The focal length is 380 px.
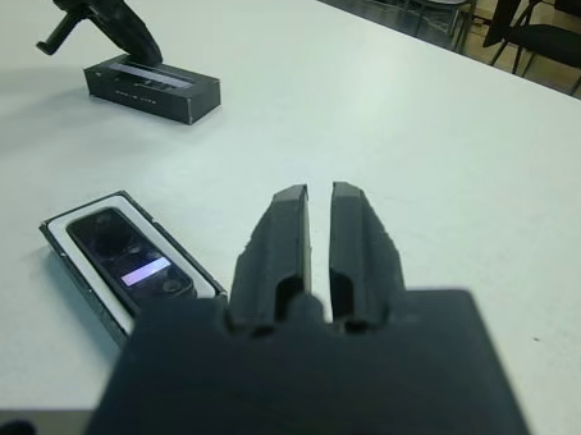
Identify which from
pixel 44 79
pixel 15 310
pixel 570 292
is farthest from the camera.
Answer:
pixel 44 79

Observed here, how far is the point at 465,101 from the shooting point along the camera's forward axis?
17.25 inches

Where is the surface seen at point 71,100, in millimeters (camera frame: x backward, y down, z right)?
(-376, -112, -210)

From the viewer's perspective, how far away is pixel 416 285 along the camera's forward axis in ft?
0.763

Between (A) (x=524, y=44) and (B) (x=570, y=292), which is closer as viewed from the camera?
(B) (x=570, y=292)

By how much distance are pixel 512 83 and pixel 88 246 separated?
535 millimetres

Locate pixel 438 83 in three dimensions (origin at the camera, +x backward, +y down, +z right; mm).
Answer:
(-474, -173, 191)

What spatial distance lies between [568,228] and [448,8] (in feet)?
7.924

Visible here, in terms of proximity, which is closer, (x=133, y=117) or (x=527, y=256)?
(x=527, y=256)

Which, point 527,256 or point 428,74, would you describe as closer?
point 527,256

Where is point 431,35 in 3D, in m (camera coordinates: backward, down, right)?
(-2.807, -1.399, 1.082)

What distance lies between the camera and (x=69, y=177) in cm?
29.0

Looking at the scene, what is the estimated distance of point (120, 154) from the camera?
0.316 m

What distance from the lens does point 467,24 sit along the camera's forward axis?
2435 millimetres

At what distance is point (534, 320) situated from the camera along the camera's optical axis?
219 mm

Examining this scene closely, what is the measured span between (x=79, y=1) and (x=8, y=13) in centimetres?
31.9

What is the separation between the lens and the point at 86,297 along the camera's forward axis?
0.199 metres

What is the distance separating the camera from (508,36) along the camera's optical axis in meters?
1.942

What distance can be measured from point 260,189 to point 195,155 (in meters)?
0.070

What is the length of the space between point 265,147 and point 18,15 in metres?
0.473

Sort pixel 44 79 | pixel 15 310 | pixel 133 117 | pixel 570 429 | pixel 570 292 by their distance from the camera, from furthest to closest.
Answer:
pixel 44 79 > pixel 133 117 > pixel 570 292 > pixel 15 310 > pixel 570 429

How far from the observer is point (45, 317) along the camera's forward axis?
0.205 meters

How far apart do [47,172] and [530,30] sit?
2.367m
